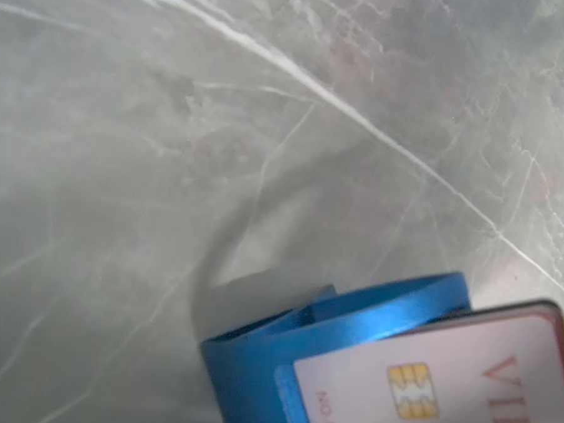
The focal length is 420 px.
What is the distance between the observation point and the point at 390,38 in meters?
0.157

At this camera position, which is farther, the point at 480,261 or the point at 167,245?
the point at 480,261

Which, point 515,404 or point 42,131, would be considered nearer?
point 515,404

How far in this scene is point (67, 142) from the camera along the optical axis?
95mm

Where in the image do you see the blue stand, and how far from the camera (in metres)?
(250, 390), 0.090 metres

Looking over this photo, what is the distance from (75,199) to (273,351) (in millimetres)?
52

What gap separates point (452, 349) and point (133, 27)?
0.099 m

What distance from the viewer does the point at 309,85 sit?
13.3 centimetres

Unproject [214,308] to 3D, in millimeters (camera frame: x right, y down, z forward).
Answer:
(-17, 23, 104)

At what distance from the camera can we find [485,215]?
0.559ft

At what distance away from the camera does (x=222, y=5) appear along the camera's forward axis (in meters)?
0.122

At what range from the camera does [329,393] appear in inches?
3.42

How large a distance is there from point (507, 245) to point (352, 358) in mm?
123

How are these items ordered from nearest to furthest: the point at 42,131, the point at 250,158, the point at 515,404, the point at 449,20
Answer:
the point at 515,404 < the point at 42,131 < the point at 250,158 < the point at 449,20

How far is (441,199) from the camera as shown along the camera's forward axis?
15.7cm

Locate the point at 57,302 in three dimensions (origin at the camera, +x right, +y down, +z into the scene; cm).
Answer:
(-4.6, 1.8, 8.7)

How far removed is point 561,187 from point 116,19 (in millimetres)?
212

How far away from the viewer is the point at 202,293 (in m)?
0.103
